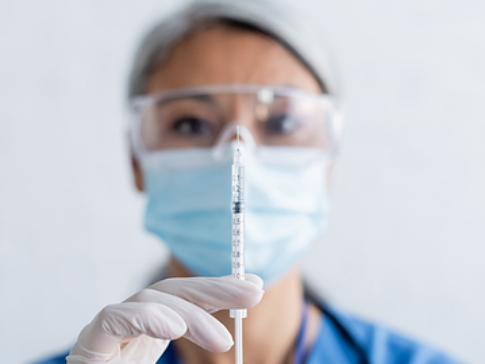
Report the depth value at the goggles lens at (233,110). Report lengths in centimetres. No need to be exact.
50 cm.
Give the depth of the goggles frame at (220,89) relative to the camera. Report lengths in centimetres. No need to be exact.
Close to 50 cm.
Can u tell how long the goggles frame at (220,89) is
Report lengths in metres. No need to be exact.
Best guess, 0.16 m.
